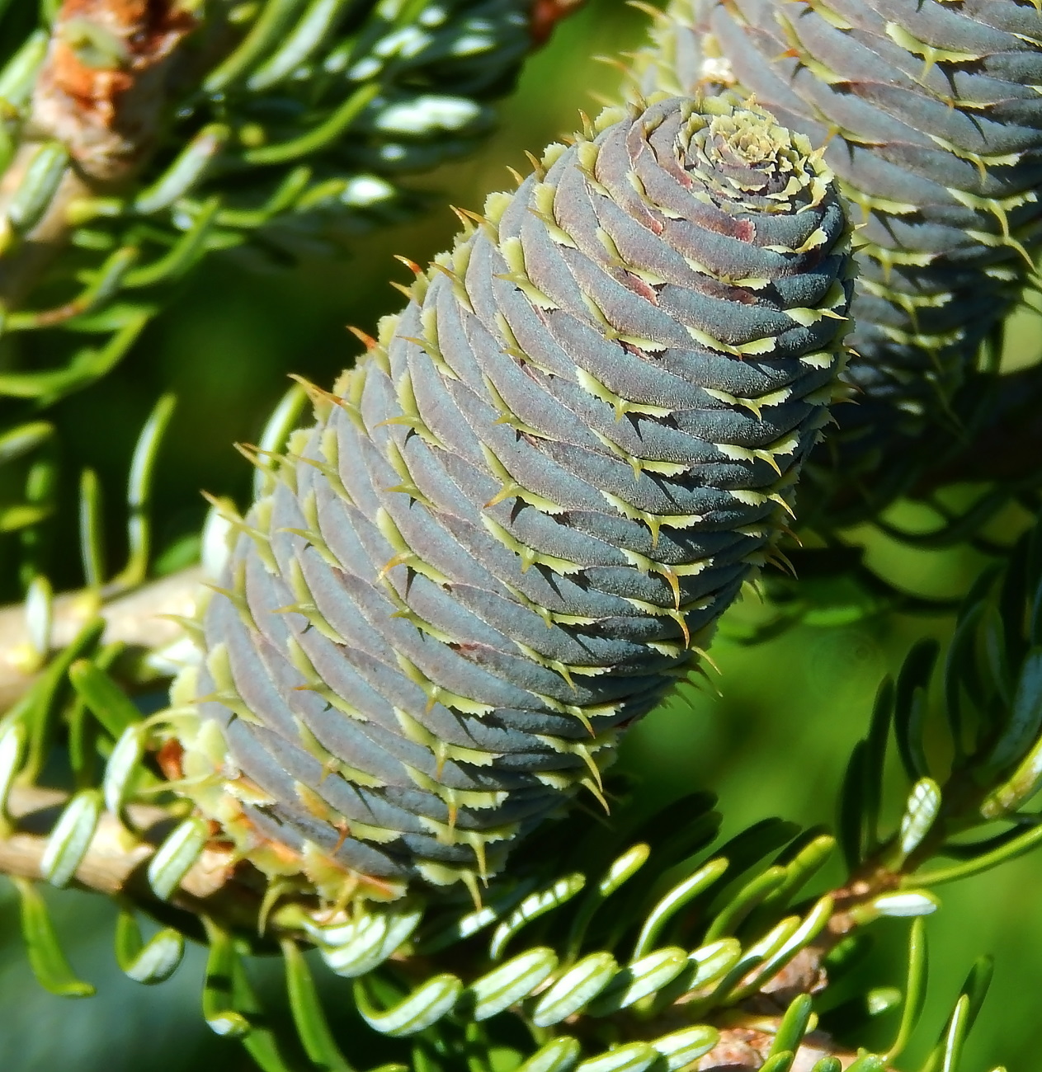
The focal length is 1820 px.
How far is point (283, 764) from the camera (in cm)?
12.1
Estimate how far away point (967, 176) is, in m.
0.127
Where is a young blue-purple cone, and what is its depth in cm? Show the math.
Location: (522, 503)
Endpoints: (265, 869), (786, 136)
Size in the image = sqrt((786 - 265)^2 + (869 - 136)^2) = 899 px
Physical size: about 5.5 cm
Distance = focal length * physical size / size in the image = 1820 * 5.5 / 899 = 11.1 cm
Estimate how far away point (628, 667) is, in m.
0.114
